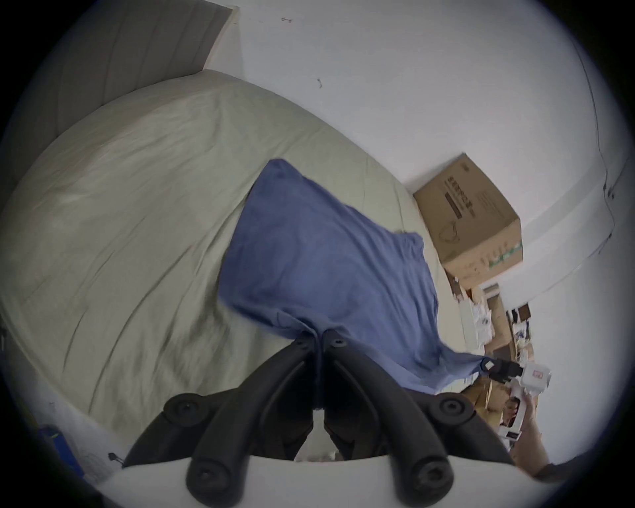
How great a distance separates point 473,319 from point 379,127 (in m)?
1.121

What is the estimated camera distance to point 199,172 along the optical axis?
26.6cm

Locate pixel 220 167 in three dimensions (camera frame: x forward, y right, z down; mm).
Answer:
(298, -182, -164)

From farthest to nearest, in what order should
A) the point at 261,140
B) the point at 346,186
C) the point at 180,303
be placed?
the point at 346,186, the point at 261,140, the point at 180,303

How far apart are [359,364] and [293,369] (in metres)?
0.028

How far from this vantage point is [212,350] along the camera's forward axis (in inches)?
6.88

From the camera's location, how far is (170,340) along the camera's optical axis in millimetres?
150

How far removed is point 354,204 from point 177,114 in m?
0.542

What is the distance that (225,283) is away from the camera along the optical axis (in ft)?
0.717

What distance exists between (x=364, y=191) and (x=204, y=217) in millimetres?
526

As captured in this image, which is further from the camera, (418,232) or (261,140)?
(418,232)

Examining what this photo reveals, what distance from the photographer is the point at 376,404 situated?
0.048 metres

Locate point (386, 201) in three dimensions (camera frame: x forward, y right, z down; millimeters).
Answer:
(709, 275, -214)

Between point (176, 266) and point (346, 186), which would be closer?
point (176, 266)

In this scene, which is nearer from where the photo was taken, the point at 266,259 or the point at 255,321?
the point at 255,321

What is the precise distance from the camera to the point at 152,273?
0.549 ft

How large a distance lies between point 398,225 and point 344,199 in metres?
0.293

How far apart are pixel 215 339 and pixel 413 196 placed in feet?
4.438

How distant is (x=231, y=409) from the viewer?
1.69 inches

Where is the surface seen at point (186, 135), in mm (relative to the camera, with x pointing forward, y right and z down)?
(281, -277, -254)

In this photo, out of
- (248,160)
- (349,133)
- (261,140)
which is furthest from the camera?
(349,133)

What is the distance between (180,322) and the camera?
16.7cm

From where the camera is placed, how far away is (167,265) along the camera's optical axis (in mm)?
183
